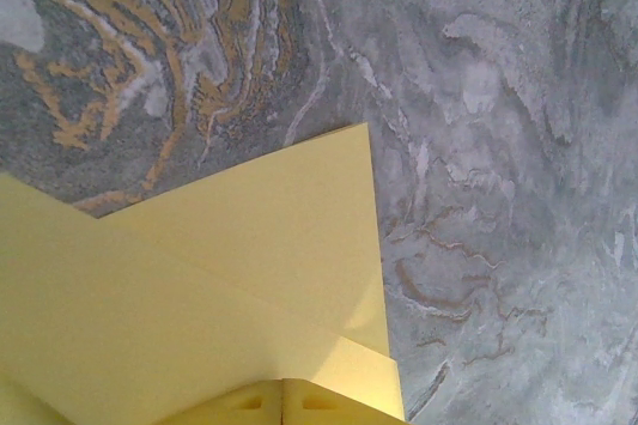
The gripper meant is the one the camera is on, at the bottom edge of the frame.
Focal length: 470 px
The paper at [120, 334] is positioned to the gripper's left.
